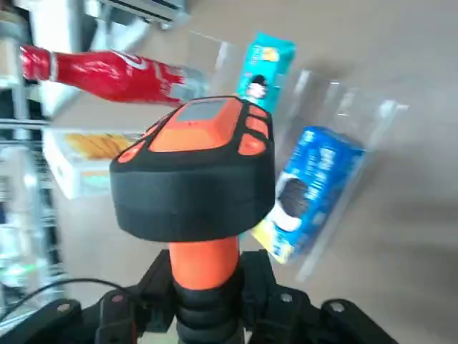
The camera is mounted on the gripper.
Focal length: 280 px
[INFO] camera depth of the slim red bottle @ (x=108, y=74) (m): 0.271
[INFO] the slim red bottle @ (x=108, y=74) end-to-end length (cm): 18.3
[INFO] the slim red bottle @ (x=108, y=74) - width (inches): 1.9
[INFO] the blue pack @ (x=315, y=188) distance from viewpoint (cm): 33.0
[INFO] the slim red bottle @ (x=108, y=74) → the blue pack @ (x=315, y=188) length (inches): 10.1
